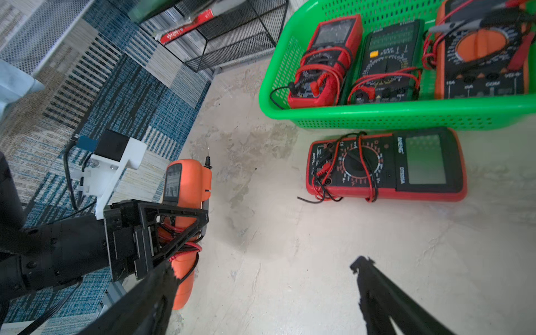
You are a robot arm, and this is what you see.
Question: If something were placed exactly halfway between the orange-cased multimeter at (x=466, y=78) and the red-cased multimeter at (x=328, y=57), would it appear to the left of the orange-cased multimeter at (x=466, y=78)?
[a] yes [b] no
Answer: a

Question: To tow the red-cased multimeter at (x=328, y=57) over to the orange-cased multimeter at (x=466, y=78), which way should the robot drag it, left or right?
[a] left [b] right
Answer: b

